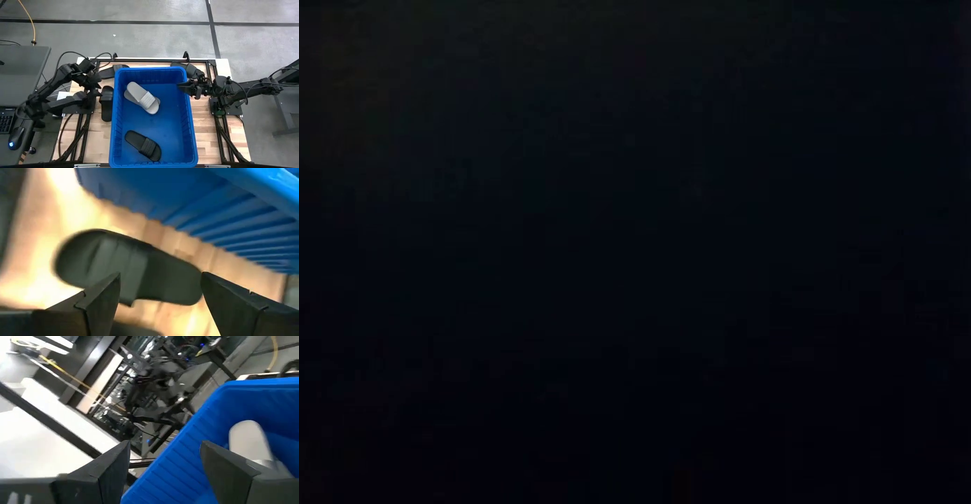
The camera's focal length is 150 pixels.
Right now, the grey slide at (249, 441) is 348 mm from the gripper tips.
